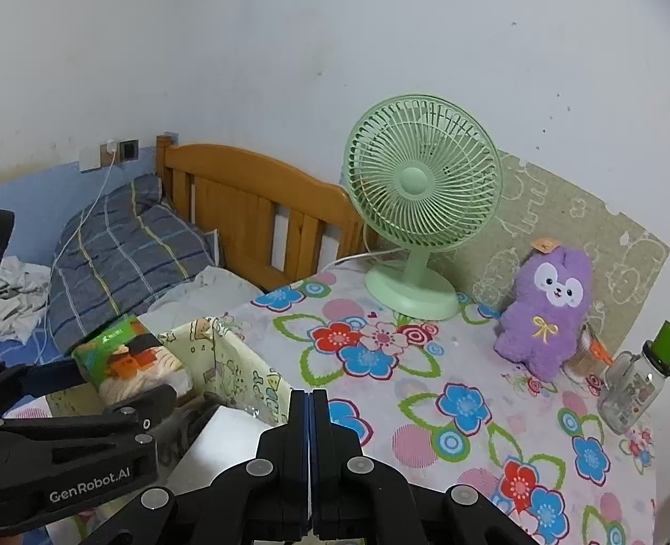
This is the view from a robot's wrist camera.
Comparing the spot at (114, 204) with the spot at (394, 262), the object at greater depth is the spot at (114, 204).
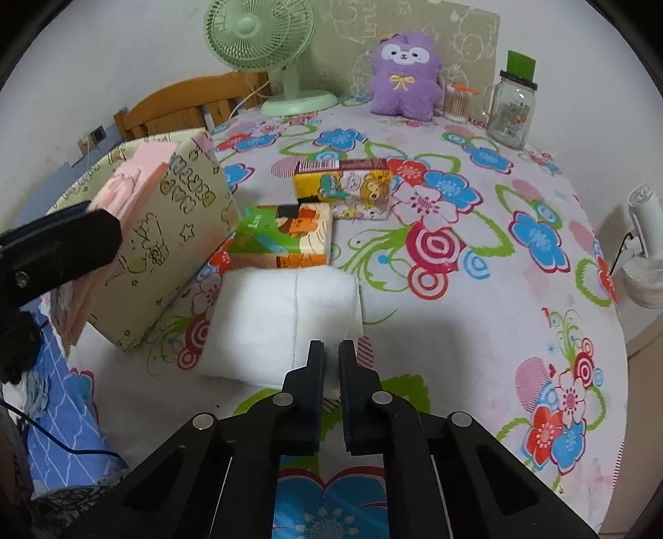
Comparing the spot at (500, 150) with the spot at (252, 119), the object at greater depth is the spot at (252, 119).
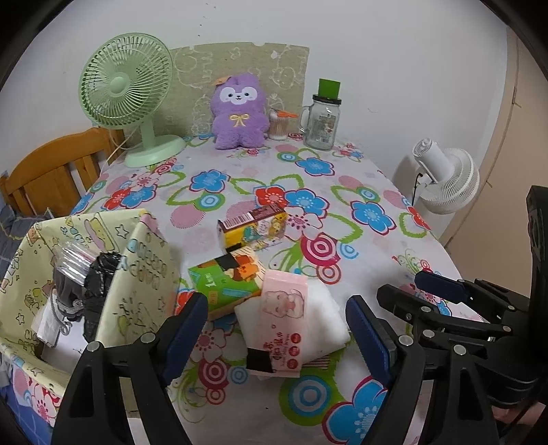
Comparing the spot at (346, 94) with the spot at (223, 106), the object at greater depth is the spot at (346, 94).
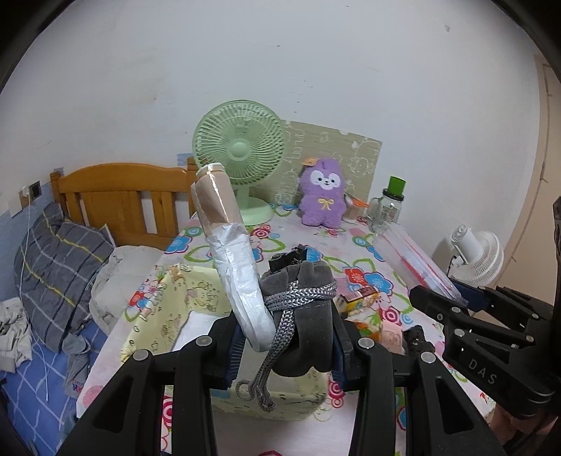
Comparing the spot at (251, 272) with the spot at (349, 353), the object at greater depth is the spot at (251, 272).
